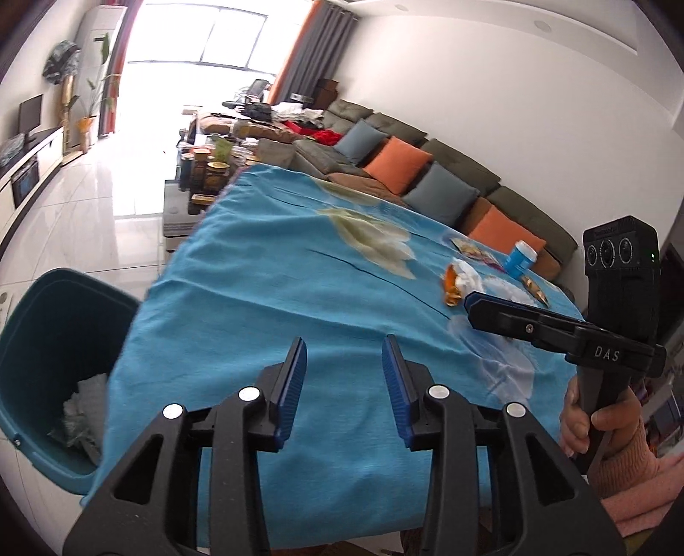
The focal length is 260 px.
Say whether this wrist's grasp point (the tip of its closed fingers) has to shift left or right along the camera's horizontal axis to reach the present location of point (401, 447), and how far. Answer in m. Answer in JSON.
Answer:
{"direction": "right", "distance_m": 0.036}

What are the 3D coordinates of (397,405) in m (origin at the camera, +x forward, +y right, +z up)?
(0.082, 0.018, -0.044)

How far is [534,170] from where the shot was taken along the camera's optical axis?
1394 mm

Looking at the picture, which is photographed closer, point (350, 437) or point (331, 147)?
point (350, 437)

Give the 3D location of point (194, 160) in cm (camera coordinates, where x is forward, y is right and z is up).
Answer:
(86.2, -61.0, 47.0)

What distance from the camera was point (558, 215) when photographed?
4.314ft

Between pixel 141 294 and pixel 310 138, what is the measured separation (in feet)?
6.679

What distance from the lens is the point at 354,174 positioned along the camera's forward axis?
1.840 m

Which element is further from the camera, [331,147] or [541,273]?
[331,147]

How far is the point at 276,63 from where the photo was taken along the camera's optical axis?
11.311ft

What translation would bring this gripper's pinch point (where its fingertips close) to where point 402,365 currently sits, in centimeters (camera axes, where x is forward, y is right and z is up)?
(-3.5, 2.2, 0.1)

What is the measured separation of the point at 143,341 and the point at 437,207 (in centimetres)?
169.7

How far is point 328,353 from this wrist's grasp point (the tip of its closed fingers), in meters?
0.055

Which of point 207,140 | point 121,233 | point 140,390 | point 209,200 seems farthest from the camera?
point 207,140

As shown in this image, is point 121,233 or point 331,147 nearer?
point 121,233

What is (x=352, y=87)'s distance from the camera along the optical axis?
2755mm

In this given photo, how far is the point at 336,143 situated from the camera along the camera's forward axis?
2.272 metres

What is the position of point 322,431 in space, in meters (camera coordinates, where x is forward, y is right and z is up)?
(0.135, -0.014, -0.091)

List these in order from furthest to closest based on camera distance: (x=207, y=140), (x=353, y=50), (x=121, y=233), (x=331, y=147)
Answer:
1. (x=353, y=50)
2. (x=331, y=147)
3. (x=207, y=140)
4. (x=121, y=233)

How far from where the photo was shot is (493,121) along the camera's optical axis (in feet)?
5.141

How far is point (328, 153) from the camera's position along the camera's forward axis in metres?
2.019

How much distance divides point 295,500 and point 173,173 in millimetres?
1404

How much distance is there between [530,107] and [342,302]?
2169 millimetres

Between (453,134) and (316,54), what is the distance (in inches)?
93.33

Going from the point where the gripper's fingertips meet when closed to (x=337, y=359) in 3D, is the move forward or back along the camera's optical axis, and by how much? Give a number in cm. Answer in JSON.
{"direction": "forward", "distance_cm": 5.0}

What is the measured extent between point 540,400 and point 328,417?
0.875 feet

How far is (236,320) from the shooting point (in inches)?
6.76
